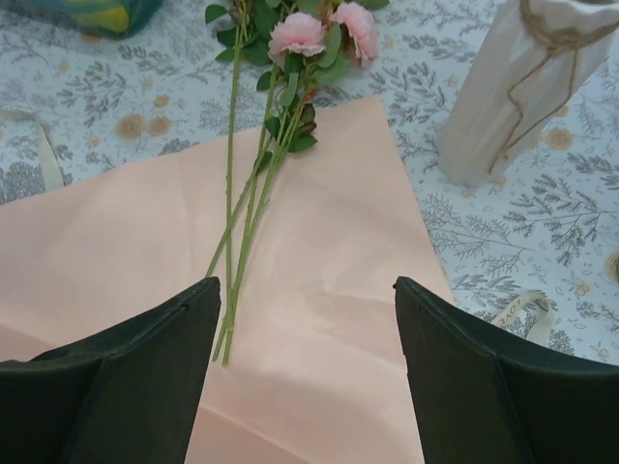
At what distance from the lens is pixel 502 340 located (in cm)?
8.4

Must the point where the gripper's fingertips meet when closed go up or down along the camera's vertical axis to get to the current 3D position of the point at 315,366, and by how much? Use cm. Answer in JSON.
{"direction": "down", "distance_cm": 11.8}

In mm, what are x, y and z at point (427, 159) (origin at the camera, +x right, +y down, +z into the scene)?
(139, -92, 450)

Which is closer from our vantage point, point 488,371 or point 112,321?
point 488,371

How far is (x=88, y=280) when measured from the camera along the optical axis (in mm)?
449

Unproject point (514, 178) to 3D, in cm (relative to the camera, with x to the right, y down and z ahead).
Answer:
(23.5, -6.7, 43.3)

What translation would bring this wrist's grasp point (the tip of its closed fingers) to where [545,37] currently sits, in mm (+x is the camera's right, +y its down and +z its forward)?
(149, -144, 86)

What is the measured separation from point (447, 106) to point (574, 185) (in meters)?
0.170

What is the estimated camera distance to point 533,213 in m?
0.420

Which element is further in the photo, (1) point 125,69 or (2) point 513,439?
(1) point 125,69

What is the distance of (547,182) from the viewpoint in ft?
1.405

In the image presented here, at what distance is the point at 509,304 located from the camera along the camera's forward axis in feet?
1.298

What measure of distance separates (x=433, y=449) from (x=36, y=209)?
54.8 centimetres

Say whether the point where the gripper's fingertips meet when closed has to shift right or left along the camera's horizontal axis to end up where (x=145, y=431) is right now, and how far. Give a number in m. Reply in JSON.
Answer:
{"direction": "left", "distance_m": 0.035}

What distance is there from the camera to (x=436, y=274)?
412mm

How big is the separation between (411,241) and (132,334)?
14.62 inches

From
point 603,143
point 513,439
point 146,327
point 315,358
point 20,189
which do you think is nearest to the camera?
point 513,439

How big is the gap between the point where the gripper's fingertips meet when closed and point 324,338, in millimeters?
272

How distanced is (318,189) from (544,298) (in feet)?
0.887

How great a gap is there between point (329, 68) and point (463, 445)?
42.9cm

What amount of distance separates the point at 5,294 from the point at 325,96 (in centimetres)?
46.3

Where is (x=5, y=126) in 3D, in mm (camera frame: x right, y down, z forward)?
(-426, -154, 525)

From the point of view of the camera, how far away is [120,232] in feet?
1.516

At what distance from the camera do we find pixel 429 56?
48.8 cm

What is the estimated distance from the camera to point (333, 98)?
0.485m

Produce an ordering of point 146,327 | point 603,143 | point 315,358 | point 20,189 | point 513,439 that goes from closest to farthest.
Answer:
1. point 513,439
2. point 146,327
3. point 315,358
4. point 603,143
5. point 20,189

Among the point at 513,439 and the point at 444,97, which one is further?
the point at 444,97
